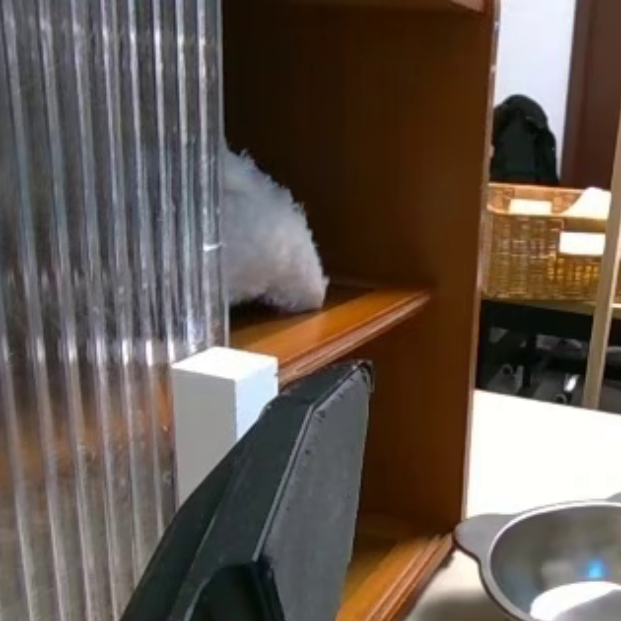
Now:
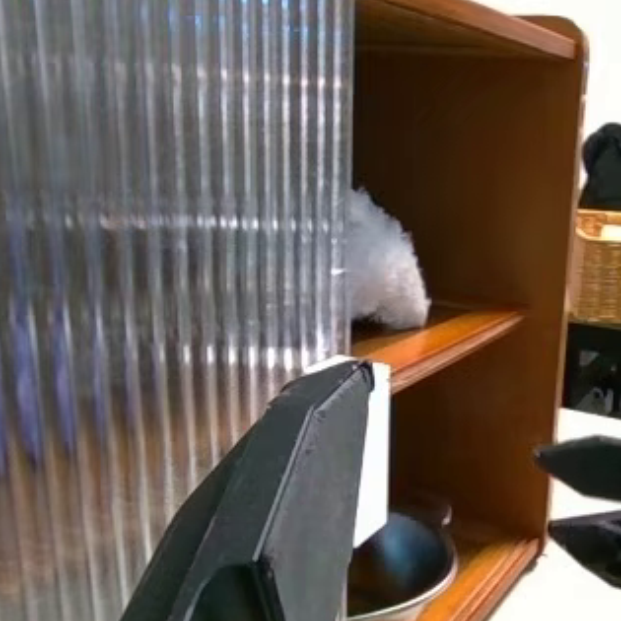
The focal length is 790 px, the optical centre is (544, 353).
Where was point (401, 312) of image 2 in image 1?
[295, 293]
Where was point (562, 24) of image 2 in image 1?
out of view
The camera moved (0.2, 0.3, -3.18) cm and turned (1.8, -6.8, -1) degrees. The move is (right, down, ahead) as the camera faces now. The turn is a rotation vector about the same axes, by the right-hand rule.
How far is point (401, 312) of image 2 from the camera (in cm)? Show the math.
Same point in image 1: (295, 293)
Lens distortion: small
With the camera's turn undone = (295, 293) rotated by (-1.8, 6.8, 1) degrees = (396, 316)
Parallax in x = 396 - 401 = -5 px, too small to triangulate
Estimated depth ~ 38.7 cm
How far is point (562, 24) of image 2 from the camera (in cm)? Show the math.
Same point in image 1: out of view, so can't triangulate
Estimated depth ~ 43.0 cm
